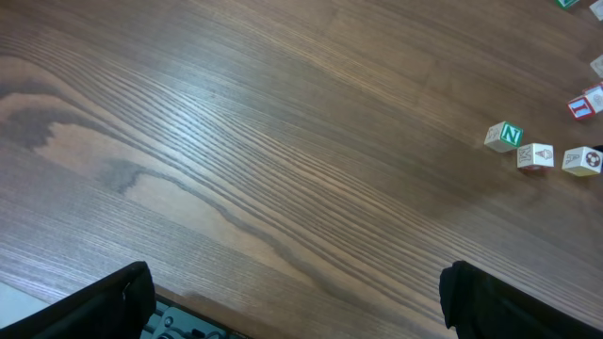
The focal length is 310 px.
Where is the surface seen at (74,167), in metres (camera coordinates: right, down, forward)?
(-0.285, -0.004, 0.379)

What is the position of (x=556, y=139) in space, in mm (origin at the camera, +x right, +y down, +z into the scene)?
(377, -45, 450)

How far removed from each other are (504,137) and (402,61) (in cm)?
17.4

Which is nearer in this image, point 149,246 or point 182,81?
point 149,246

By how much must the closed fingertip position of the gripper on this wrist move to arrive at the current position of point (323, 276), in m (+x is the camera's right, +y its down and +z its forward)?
(0.027, 0.100, 0.290)

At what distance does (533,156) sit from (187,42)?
1.627ft

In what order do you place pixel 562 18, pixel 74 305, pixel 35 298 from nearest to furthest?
1. pixel 74 305
2. pixel 35 298
3. pixel 562 18

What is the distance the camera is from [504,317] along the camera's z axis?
71 mm

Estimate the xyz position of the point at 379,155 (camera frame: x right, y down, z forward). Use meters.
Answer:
(0.105, -0.020, 0.420)

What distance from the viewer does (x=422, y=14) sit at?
466mm

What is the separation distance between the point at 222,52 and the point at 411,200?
0.329 meters

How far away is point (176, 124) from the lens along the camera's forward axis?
0.400 m

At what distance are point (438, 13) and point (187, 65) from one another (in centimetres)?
38.5

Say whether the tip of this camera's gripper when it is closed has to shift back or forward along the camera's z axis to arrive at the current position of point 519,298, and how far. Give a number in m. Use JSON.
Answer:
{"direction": "back", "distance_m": 0.026}

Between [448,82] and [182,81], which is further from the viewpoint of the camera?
[448,82]

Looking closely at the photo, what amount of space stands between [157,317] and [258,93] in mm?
299

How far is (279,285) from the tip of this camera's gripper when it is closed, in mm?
304

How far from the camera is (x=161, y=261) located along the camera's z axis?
14.58 inches

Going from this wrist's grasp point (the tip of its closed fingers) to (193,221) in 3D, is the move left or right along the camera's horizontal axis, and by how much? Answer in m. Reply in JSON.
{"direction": "left", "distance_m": 0.135}

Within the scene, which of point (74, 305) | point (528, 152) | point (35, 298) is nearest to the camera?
point (74, 305)

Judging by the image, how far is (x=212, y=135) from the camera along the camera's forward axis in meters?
0.403

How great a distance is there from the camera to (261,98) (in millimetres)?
418

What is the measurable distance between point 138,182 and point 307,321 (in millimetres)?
274

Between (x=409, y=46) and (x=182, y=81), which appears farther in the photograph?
(x=409, y=46)

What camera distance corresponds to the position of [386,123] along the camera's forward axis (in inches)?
16.89

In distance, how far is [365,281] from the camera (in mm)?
389

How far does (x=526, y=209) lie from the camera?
42.5 cm
